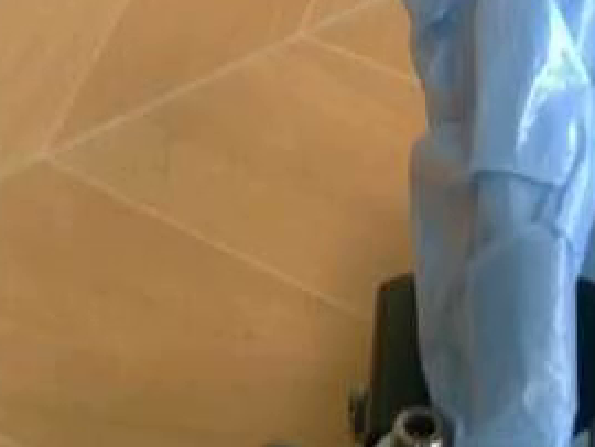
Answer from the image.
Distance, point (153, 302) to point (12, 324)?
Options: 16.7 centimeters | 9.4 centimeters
9.4 centimeters

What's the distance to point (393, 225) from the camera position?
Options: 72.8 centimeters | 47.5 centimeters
47.5 centimeters

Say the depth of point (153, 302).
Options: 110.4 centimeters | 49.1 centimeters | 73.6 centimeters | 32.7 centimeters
49.1 centimeters

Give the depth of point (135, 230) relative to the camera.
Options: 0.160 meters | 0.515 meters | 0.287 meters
0.515 meters

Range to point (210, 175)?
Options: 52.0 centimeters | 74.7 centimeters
52.0 centimeters

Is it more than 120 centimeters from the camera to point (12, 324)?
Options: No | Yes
No

